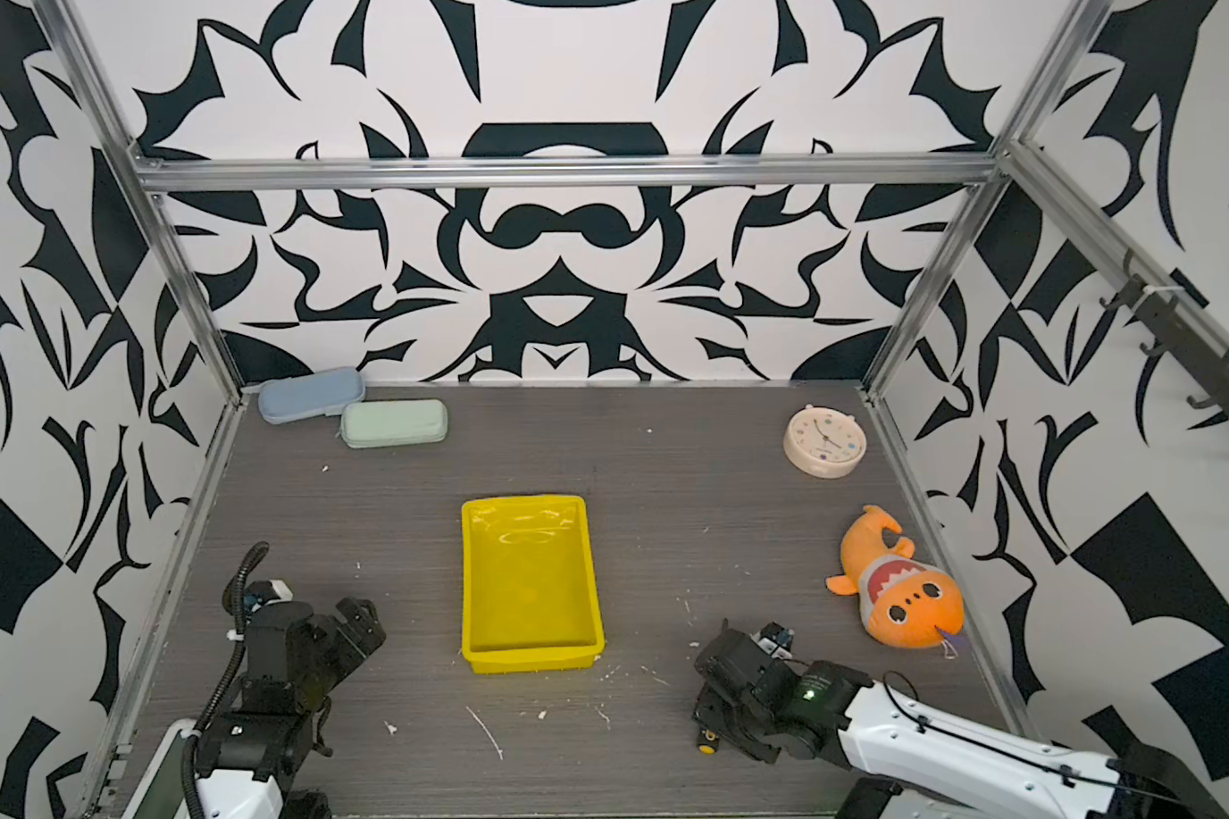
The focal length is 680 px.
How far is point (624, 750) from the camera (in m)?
0.84
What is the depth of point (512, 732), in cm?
85.1
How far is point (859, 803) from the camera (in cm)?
68.1
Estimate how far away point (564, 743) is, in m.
0.84
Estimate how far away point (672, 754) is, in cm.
83.5
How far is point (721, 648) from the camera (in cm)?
66.7
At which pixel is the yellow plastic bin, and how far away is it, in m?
(531, 602), 0.972 m
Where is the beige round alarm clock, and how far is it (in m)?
(823, 442), 1.122 m
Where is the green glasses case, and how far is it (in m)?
(403, 420), 1.145 m
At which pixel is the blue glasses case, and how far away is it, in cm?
(280, 401), 118.1 cm
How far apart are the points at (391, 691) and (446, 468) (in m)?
0.39
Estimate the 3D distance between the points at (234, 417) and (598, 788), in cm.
89.9
